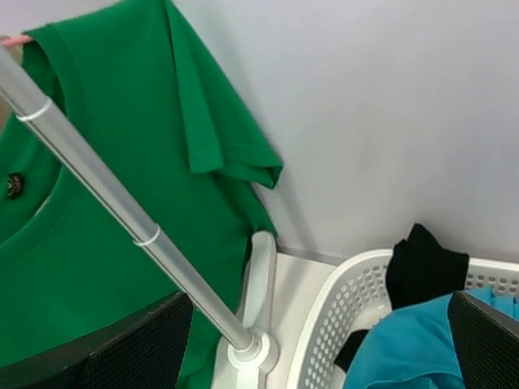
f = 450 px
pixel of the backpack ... not in the image
side offset from the jaws to the green t-shirt @ (69, 200) ... left by 196mm
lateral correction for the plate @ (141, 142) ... plate not visible
gripper approach distance the white laundry basket @ (319, 358) ... 131mm
